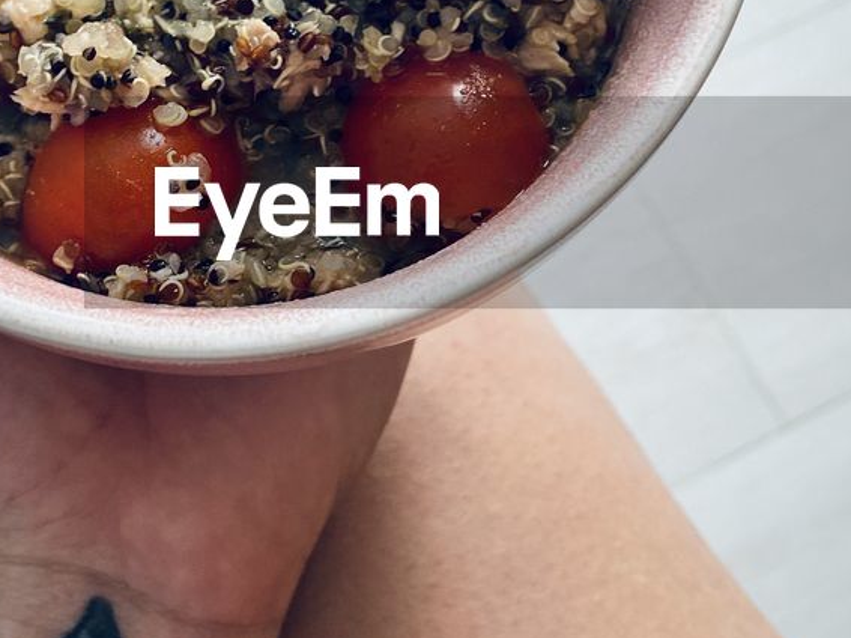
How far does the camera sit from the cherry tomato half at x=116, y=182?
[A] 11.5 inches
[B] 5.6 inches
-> A
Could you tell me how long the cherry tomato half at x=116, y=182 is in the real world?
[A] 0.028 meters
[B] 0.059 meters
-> A
